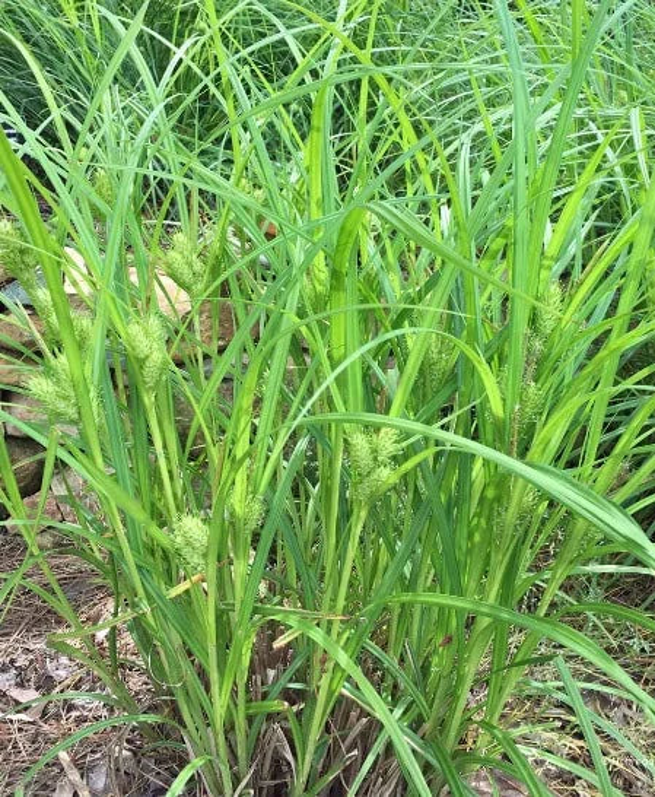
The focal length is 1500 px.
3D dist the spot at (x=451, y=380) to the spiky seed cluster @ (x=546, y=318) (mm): 116
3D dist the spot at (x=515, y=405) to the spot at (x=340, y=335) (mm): 132
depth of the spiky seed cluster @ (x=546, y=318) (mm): 1027
